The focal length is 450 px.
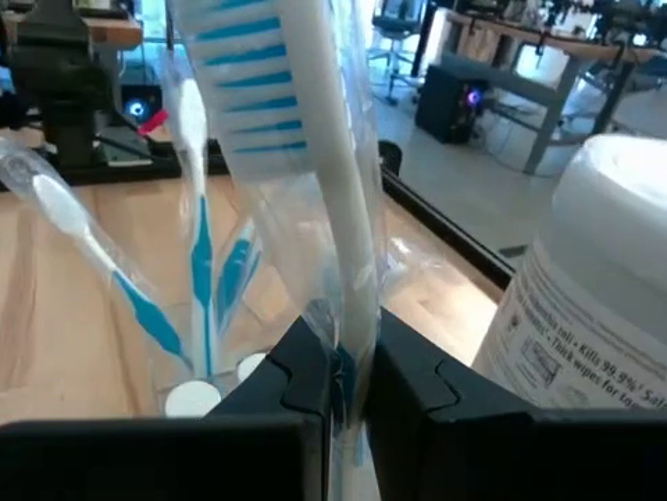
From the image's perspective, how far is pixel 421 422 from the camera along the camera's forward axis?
0.063 metres

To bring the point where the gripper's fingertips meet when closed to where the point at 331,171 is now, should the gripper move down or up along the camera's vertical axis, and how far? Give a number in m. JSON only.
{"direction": "up", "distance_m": 0.031}

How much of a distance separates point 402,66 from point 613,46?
209.5 centimetres

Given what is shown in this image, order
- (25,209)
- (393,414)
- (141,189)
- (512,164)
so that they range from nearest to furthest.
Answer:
(393,414), (25,209), (141,189), (512,164)

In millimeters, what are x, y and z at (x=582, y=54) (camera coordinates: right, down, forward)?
(1459, -1146, 2709)

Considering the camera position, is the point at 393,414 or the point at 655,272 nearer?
the point at 393,414

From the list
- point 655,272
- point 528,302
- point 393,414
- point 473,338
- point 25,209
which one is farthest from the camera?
point 25,209

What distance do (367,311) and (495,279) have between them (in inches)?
16.09

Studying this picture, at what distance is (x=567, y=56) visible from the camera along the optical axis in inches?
110.08

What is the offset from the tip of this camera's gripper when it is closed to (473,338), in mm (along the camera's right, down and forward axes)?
(113, 57, 278)

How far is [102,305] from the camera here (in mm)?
347

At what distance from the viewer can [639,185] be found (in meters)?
0.131

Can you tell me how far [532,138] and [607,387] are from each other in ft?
11.070

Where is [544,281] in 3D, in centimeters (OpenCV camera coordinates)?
(6.9, 1.0, 15.4)

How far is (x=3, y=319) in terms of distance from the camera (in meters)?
0.318

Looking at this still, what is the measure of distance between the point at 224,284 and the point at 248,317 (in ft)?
0.415

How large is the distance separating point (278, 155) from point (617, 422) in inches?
2.36

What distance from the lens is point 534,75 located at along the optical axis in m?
3.149

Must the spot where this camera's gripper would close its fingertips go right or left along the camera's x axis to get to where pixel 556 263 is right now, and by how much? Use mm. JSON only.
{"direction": "right", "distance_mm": 67}

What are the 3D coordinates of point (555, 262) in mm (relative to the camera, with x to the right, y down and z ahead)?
(71, 4, 149)

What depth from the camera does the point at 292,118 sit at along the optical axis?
2.93 inches

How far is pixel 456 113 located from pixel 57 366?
10.772ft

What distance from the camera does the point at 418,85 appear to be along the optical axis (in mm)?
4105

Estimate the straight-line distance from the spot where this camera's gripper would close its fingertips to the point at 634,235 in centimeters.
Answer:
7.7

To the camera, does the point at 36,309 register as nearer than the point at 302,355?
No

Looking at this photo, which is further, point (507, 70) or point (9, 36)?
point (507, 70)

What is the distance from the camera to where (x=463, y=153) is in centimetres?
320.3
